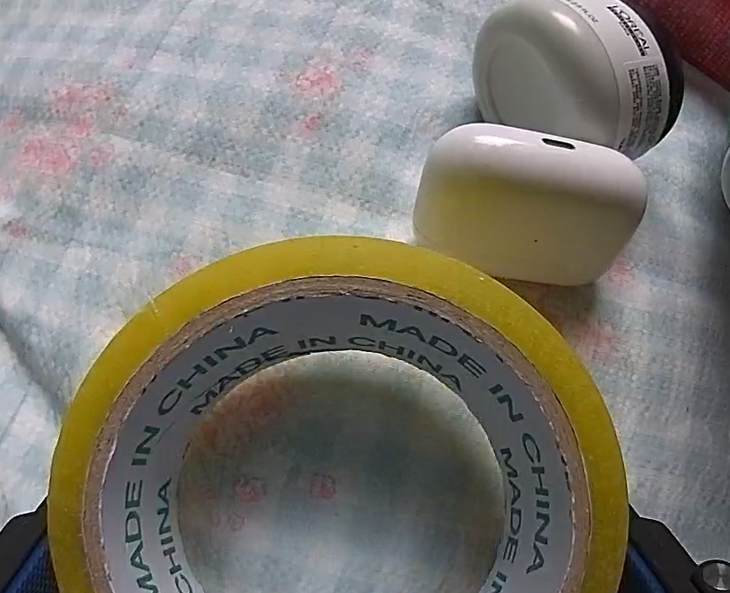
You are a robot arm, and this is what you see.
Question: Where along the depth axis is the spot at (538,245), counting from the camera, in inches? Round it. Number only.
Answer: 5

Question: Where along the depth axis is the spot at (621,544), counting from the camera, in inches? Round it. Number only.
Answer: 3

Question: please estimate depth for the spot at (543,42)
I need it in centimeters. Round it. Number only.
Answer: 12

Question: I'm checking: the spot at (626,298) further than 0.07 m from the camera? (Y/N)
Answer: Y

